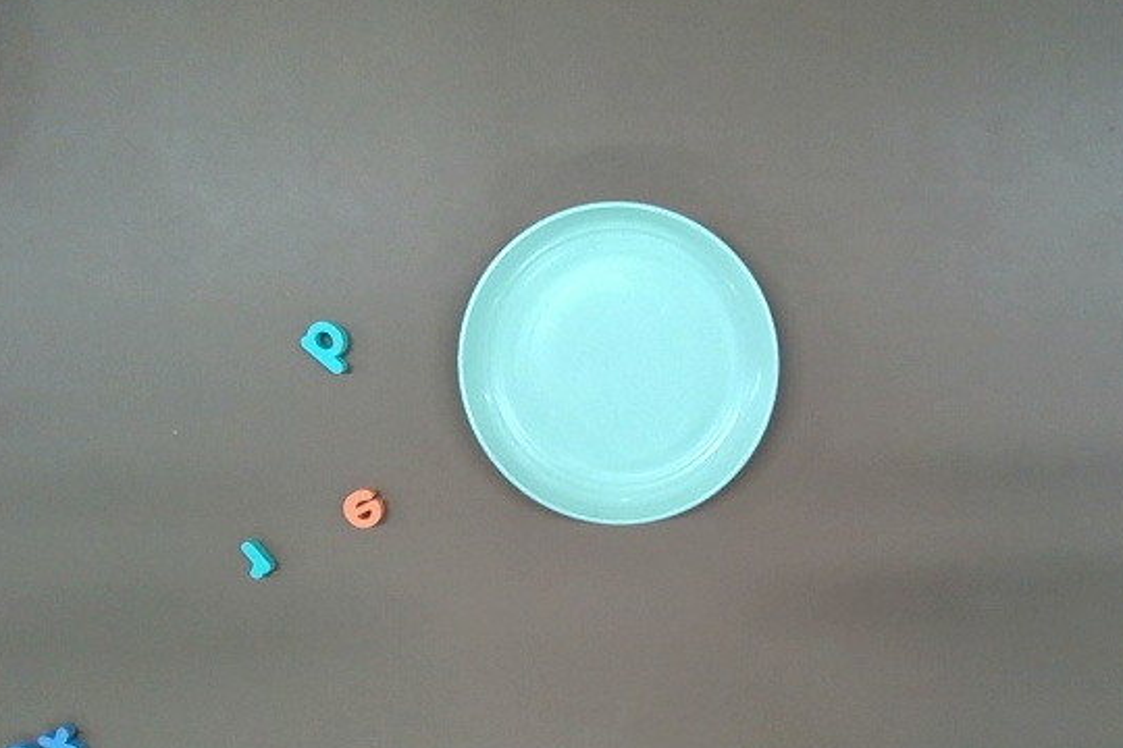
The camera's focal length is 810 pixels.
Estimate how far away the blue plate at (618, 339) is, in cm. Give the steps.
Physical size ≈ 19.8 cm
Opposite edges: (617, 202), (617, 522)
Size in pixels = 522 − 202 = 320 px
Distance from the camera = focal length × physical size / size in pixels = 810 × 19.8 / 320 = 50.1 cm
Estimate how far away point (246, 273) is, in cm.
51.1
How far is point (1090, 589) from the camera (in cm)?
55.2
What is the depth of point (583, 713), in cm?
57.9
